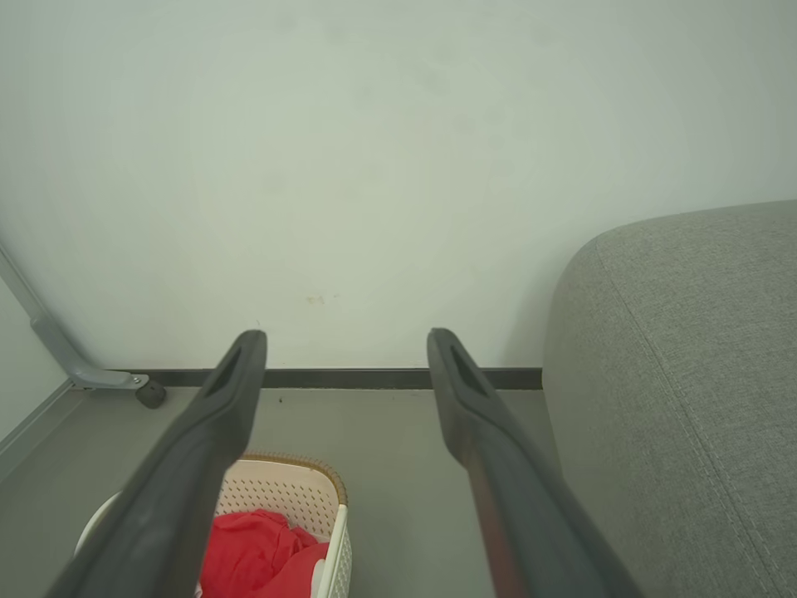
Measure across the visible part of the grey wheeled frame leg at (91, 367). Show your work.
Actual size ≈ 29.2 cm
Endpoints: (36, 334), (156, 407)
Apparent size = sqrt((156 - 36)^2 + (407 - 334)^2) = 140 px
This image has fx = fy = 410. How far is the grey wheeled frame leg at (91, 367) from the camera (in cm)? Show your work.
Distance from the camera = focal length * actual size / apparent size = 410 * 29.2 / 140 = 85.5 cm
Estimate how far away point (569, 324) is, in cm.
41.6
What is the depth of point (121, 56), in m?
0.515
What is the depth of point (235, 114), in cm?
52.9
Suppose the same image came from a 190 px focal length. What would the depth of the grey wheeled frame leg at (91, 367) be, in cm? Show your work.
Distance from the camera = focal length * actual size / apparent size = 190 * 29.2 / 140 = 39.6 cm
